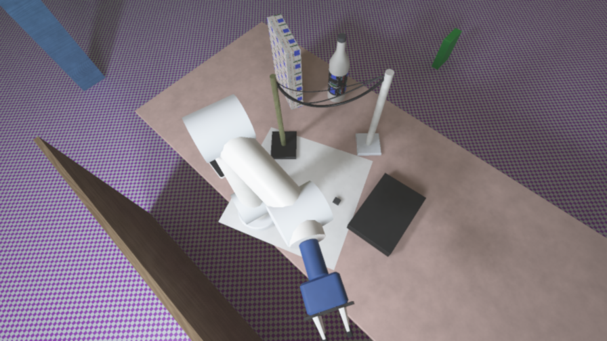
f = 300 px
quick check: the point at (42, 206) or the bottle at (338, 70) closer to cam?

the bottle at (338, 70)

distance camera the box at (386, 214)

102 centimeters

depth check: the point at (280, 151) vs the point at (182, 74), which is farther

the point at (182, 74)

